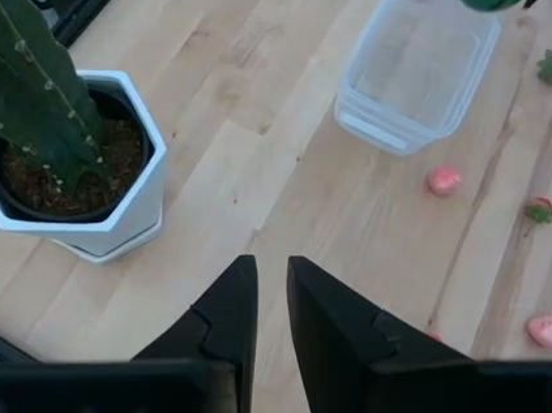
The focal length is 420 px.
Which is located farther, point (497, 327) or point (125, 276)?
point (497, 327)

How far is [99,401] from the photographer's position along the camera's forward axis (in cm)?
3.5

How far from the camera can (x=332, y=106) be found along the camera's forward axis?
489mm

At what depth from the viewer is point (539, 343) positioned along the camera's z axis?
1.429ft

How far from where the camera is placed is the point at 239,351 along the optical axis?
0.204ft

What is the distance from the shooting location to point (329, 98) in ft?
1.614

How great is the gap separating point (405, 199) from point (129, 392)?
45.6cm

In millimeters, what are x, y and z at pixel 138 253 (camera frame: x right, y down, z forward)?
(-137, 47, 409)

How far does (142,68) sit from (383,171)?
29.4 cm

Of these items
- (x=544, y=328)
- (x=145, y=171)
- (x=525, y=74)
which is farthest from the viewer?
(x=525, y=74)

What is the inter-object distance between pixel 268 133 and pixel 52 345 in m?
0.304

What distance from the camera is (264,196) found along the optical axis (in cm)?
44.5

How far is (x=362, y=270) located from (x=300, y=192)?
10.1 cm

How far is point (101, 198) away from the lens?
0.976 ft

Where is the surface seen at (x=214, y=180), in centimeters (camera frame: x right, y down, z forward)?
(-6.6, -2.8, 44.3)

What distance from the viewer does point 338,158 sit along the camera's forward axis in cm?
46.9

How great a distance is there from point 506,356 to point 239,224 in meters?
0.289

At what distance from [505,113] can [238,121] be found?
1.028 feet

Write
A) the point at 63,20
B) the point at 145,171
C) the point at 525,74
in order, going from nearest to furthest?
1. the point at 145,171
2. the point at 63,20
3. the point at 525,74

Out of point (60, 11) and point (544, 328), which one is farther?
point (60, 11)

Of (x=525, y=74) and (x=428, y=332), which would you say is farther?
(x=525, y=74)

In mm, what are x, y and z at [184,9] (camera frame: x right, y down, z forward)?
(-112, -240, 504)

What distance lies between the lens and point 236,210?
436 millimetres
